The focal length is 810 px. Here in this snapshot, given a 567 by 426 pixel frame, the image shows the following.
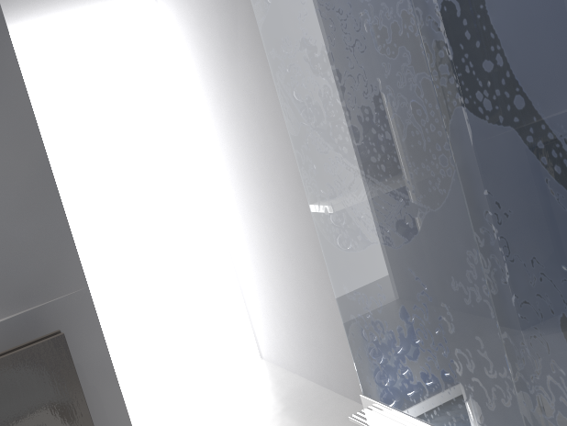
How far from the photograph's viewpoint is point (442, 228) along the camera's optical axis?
256 cm

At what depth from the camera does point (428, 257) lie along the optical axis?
2685mm

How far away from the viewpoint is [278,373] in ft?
13.7

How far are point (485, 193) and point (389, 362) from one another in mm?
1081

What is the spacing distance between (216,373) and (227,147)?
128 centimetres

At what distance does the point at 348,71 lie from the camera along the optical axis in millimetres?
2733

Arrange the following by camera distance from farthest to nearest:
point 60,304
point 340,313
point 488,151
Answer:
point 340,313, point 60,304, point 488,151

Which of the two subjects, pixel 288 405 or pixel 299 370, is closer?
pixel 288 405

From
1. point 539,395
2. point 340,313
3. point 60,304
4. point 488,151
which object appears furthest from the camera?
point 340,313

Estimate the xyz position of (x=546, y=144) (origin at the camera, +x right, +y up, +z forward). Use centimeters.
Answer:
(65, 17, 202)

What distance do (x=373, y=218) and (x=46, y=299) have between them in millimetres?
1199

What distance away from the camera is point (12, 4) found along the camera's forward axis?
311cm

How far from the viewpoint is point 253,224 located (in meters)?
3.96

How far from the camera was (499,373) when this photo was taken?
2.56 m

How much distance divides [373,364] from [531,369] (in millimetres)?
979

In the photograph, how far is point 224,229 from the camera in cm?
434

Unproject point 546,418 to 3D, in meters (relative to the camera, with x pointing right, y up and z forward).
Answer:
(0.75, -0.58, 2.39)

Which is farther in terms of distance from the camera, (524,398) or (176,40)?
(176,40)

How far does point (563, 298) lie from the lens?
7.09 ft

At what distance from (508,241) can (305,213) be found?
49.7 inches

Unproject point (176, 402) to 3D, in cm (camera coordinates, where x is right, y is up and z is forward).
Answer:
(-54, -96, 417)

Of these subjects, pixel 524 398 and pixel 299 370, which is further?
pixel 299 370

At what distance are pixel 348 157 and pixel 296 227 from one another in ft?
2.27
